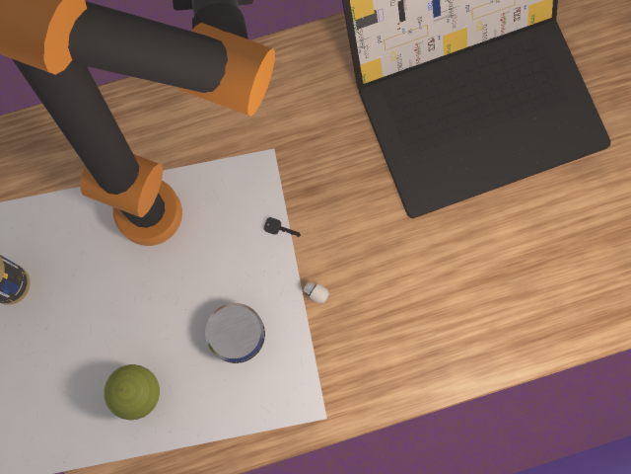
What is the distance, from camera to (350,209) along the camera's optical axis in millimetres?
1457

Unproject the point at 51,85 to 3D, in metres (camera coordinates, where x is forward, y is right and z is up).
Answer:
(0.924, -0.253, 0.145)

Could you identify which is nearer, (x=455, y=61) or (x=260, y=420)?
(x=260, y=420)

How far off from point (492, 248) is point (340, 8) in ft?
3.138

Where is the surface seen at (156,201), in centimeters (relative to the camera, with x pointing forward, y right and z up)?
(136.5, -22.6, 5.0)

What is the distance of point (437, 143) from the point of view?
4.797 ft

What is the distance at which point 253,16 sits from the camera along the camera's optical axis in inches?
86.70

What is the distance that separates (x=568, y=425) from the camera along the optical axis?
1.986 metres

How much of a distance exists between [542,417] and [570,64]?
0.818 meters

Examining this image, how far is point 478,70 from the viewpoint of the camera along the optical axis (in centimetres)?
148.7

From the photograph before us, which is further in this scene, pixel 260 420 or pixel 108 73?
pixel 108 73

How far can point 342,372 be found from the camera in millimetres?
1404

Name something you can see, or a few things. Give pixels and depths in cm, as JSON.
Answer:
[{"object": "can", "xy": [235, 333], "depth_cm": 138.5}, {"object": "laptop", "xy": [468, 94], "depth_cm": 147.8}]

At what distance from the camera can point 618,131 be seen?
147.2 cm

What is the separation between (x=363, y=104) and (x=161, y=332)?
0.464 metres

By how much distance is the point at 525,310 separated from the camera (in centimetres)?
141.7

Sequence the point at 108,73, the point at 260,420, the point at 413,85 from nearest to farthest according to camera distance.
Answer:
the point at 260,420, the point at 413,85, the point at 108,73

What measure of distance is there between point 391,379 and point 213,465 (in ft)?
0.934
